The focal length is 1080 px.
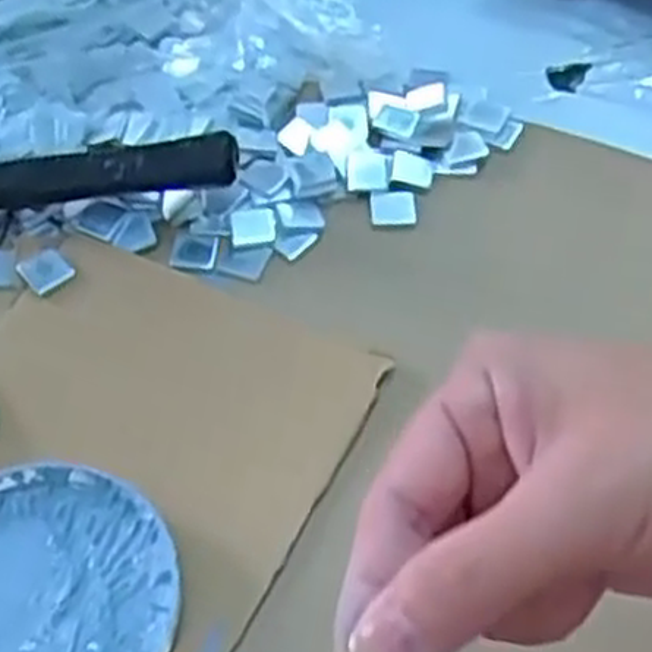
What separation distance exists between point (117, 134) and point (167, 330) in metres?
0.132

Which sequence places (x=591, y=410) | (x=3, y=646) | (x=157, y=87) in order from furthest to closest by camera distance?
(x=157, y=87), (x=3, y=646), (x=591, y=410)

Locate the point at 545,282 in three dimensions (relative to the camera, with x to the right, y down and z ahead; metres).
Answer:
(0.097, -0.020, 0.497)

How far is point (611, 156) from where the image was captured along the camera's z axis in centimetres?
54.0

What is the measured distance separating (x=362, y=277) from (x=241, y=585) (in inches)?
6.36

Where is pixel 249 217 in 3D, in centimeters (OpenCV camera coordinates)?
(-3.6, -5.1, 50.3)

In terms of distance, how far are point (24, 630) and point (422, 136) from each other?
0.300 meters

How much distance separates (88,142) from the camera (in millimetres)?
535

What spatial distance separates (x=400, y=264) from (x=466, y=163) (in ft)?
0.218

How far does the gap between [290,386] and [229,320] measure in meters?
0.045

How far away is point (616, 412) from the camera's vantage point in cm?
26.4

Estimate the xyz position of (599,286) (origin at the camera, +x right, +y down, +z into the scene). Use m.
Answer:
(0.122, -0.018, 0.506)

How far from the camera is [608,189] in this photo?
0.529 m

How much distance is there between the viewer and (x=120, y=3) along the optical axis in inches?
24.73

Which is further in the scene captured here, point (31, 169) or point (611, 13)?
point (611, 13)

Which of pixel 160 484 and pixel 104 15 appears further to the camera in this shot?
pixel 104 15

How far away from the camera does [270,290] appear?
0.483 m

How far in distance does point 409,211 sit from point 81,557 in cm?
22.2

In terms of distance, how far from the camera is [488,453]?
0.935ft

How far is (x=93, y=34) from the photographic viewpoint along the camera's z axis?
23.23 inches

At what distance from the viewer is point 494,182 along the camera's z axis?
529mm

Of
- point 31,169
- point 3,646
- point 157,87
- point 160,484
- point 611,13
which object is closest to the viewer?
point 3,646
